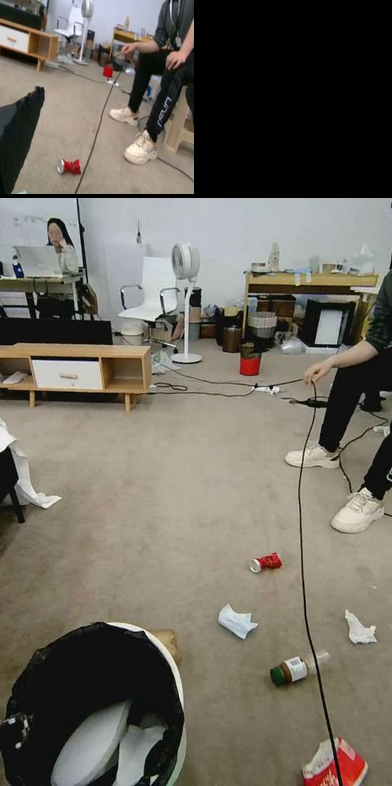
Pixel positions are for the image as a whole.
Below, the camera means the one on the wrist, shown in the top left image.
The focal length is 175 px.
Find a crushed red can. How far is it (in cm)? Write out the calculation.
Pixel: (70, 167)
Edges: (58, 166), (80, 167)
Apparent span = √((80 - 58)² + (167 - 166)²) = 22 px
True span ≈ 10.9 cm
Depth = focal length × true span / apparent span = 175 × 10.9 / 22 = 86.7 cm
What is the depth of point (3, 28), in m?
2.232
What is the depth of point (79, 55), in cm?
417.6
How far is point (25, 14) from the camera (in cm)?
245.5
